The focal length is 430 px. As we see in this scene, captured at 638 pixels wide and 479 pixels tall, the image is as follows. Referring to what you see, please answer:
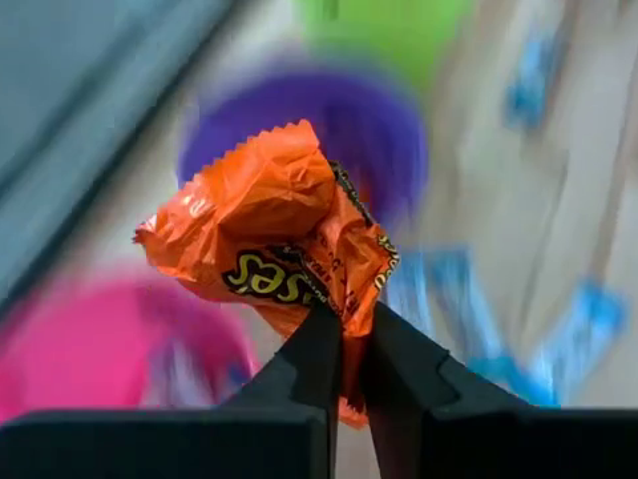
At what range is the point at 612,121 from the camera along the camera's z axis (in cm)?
37.5

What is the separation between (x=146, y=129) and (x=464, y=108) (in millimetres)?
298

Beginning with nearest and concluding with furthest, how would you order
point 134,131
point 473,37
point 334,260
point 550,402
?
1. point 334,260
2. point 550,402
3. point 134,131
4. point 473,37

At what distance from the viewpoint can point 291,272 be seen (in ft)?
0.326

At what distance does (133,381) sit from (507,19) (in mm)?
476

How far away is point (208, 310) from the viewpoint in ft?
0.903

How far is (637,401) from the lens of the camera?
284 mm

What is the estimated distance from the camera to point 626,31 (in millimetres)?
415

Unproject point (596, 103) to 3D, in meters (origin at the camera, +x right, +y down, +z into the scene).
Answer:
(0.245, -0.120, 0.384)

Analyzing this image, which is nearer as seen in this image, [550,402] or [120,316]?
[120,316]

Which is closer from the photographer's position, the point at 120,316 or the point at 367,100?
the point at 120,316

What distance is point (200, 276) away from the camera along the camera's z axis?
0.309ft

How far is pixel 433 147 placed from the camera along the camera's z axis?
1.243 feet

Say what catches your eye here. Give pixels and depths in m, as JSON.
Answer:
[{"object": "orange wrapper", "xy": [343, 309], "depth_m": 0.091}, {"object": "orange wrapped candy", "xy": [273, 233], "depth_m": 0.097}]

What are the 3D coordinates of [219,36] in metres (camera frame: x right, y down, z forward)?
(-0.106, -0.216, 0.457)

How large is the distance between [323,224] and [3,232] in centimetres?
165.0

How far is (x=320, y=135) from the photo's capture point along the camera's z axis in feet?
1.098

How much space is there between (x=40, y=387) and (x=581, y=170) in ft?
1.370
